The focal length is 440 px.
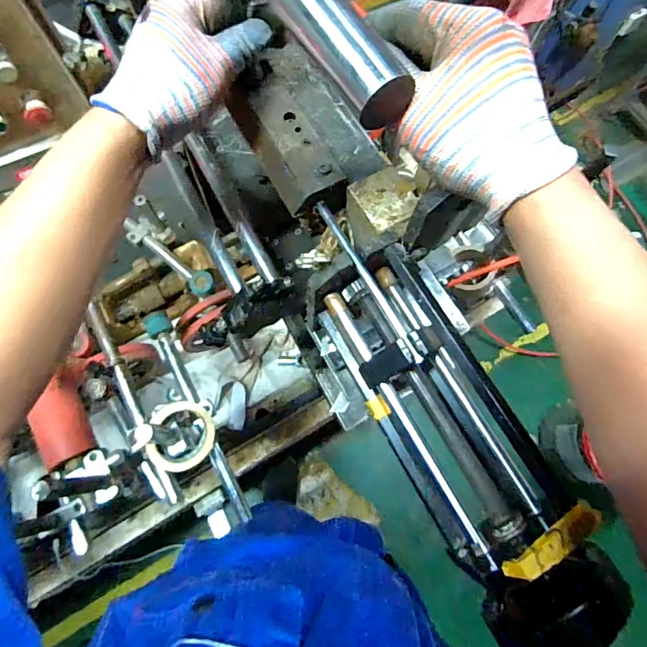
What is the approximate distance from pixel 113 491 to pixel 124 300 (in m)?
0.455

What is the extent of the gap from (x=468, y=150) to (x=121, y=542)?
116.7 centimetres

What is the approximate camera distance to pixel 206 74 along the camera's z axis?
0.950ft

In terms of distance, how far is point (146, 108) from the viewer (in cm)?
28.3

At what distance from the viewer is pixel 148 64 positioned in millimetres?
279

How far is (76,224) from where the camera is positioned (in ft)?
0.967

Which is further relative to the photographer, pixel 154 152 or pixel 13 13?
pixel 13 13

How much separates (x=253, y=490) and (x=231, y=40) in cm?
135.8

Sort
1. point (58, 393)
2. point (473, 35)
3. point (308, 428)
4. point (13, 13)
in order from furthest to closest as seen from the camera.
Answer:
point (308, 428), point (58, 393), point (13, 13), point (473, 35)

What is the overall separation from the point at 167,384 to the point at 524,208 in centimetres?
102.1

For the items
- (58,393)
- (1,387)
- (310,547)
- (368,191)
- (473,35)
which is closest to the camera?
(473,35)

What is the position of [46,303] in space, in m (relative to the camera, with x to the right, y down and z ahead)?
(-0.185, -0.016, 0.299)

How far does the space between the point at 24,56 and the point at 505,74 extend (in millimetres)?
712

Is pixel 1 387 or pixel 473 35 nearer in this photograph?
pixel 473 35

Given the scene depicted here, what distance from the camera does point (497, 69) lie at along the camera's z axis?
0.684 ft

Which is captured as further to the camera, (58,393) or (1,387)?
(58,393)

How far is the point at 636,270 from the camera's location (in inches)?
8.62

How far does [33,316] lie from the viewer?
29.3 cm

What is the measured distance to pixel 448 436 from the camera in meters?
0.352

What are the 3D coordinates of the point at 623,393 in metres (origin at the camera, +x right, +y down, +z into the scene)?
(0.145, 0.032, 0.217)

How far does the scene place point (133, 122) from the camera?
28.3cm

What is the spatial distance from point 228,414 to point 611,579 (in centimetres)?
88.2

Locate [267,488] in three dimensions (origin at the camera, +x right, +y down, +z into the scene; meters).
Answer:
(-0.174, 0.502, 1.447)
